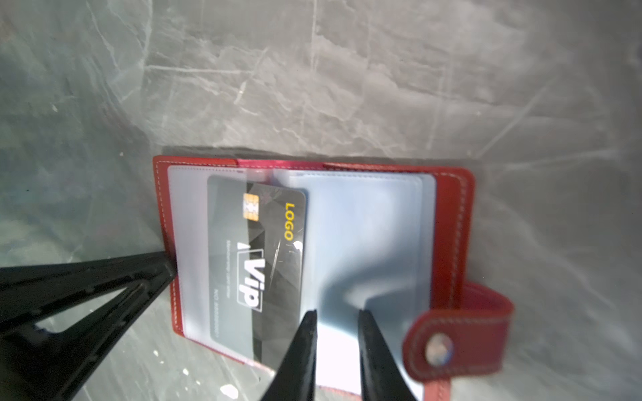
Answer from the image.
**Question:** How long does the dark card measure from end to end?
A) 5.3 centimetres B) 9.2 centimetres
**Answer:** B

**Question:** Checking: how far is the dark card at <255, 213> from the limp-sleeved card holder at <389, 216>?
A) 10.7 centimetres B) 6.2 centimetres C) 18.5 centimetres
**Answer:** B

